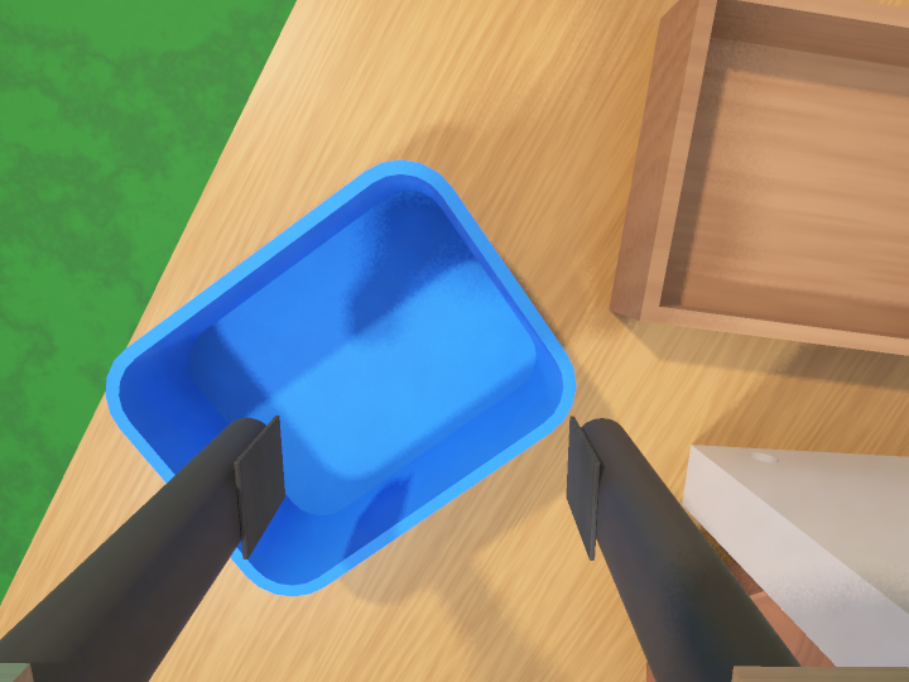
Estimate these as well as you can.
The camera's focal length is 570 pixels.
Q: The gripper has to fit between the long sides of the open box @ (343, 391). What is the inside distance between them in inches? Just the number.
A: 3.6
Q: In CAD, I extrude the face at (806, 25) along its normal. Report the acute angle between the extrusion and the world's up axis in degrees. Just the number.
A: 90
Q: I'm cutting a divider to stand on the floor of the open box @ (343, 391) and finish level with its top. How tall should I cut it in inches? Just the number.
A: 2.0
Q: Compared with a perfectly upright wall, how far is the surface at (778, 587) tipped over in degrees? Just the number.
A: 0
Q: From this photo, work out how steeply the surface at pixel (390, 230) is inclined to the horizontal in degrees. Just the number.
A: 0
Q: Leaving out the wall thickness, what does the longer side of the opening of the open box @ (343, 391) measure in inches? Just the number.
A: 4.7
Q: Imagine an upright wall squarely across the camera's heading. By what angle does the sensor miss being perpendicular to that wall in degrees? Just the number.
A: 10
